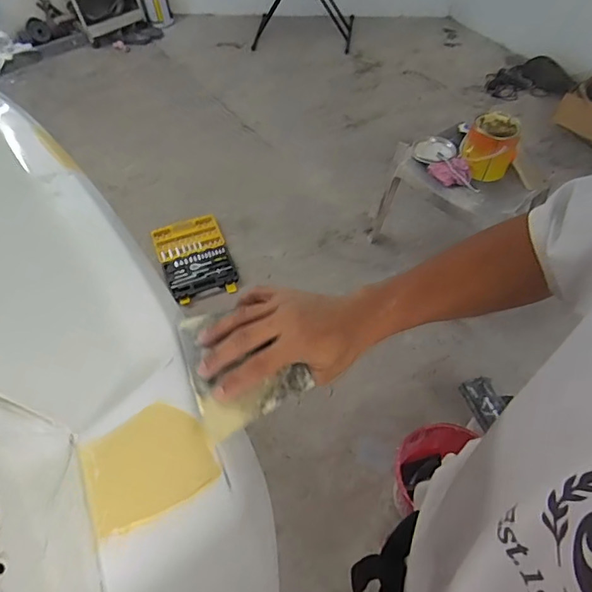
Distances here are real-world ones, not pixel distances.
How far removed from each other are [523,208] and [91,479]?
1571 millimetres

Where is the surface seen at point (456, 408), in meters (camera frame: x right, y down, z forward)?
(0.525, 0.366, 1.595)

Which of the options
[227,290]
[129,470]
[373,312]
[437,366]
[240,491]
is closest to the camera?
[129,470]

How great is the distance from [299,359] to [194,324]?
0.119 m

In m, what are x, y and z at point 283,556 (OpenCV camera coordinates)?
(-0.033, 0.702, 1.311)

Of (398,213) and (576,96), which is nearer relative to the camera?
(398,213)

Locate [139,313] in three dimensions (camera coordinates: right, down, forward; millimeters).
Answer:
(-162, 18, 504)

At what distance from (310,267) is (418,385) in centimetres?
63.3

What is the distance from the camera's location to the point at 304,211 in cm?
225.1

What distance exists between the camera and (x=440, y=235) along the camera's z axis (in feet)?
6.695

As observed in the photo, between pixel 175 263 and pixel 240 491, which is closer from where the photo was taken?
pixel 240 491

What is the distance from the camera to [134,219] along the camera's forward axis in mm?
2161

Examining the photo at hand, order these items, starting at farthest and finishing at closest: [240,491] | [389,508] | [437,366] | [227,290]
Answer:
1. [227,290]
2. [437,366]
3. [389,508]
4. [240,491]

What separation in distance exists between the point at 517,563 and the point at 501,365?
4.944 feet

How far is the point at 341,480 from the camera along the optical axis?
1.516m

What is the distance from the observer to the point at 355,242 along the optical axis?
2.091 m

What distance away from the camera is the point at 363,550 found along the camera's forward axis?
53.53 inches

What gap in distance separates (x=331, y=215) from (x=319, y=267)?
1.177 feet

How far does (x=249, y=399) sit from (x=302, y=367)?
54 millimetres

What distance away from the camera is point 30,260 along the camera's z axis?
501mm

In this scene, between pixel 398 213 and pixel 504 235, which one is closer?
pixel 504 235

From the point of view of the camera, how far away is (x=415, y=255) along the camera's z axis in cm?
203.0

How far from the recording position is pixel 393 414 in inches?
63.66
